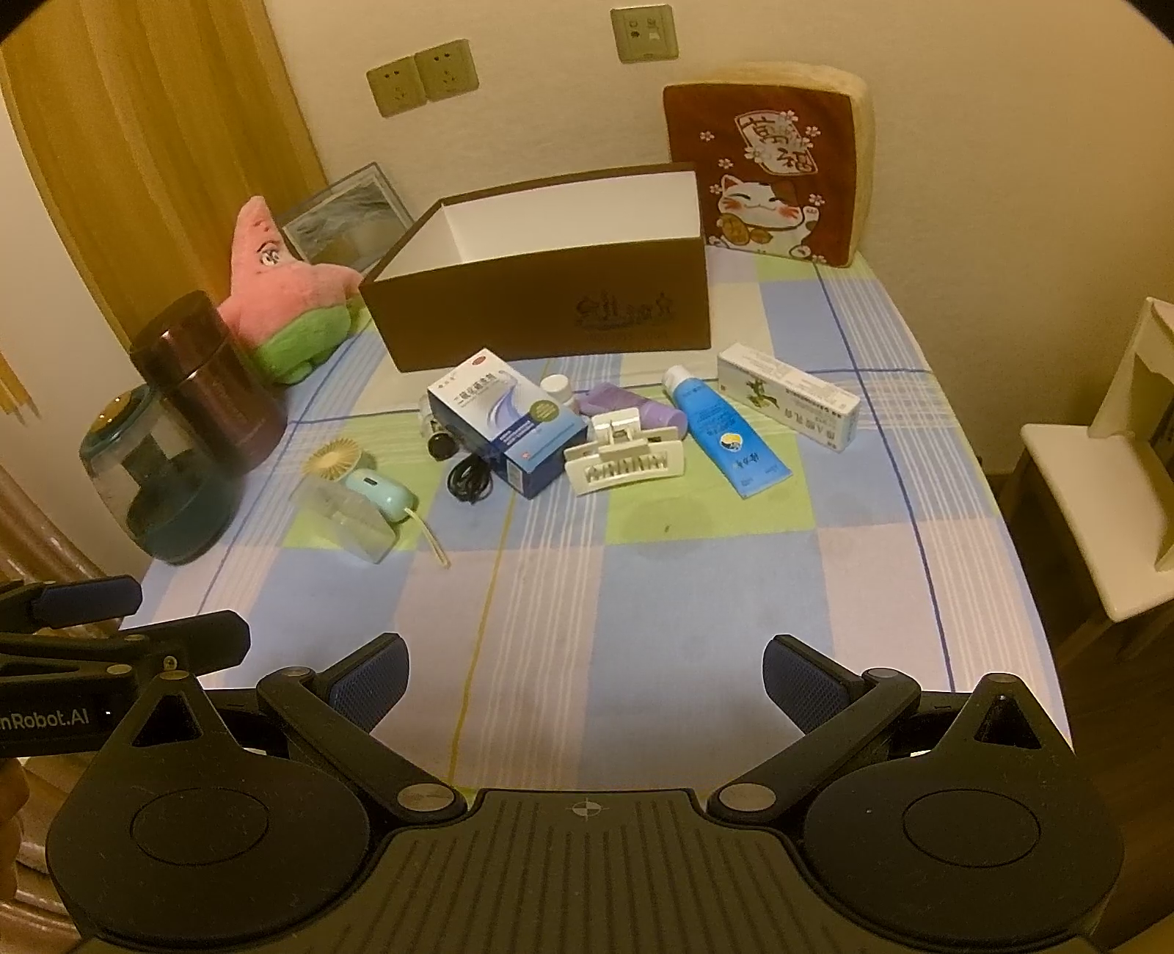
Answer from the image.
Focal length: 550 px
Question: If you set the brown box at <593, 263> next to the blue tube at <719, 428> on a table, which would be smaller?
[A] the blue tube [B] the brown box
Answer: A

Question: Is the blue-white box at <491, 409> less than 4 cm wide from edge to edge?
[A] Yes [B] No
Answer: B

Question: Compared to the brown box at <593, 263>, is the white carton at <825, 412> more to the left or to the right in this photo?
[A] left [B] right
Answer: B

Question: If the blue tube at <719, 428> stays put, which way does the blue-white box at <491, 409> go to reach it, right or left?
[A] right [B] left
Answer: A

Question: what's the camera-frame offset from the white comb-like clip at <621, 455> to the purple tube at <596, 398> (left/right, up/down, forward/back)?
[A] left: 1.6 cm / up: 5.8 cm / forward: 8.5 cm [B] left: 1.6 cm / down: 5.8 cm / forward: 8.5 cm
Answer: A

